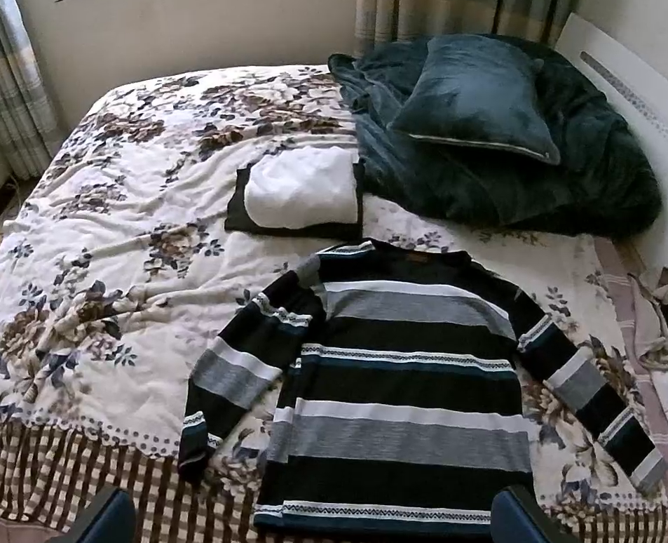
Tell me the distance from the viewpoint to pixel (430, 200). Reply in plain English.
About 0.983 m.

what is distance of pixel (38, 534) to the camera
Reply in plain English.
Approximately 0.489 m.

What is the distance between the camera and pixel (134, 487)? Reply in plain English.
I'd say 0.561 m.

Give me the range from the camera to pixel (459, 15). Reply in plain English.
Its depth is about 1.534 m.

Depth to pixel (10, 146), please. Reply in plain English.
1.788 m or so.

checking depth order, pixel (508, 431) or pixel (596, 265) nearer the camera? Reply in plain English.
The closer one is pixel (508, 431).

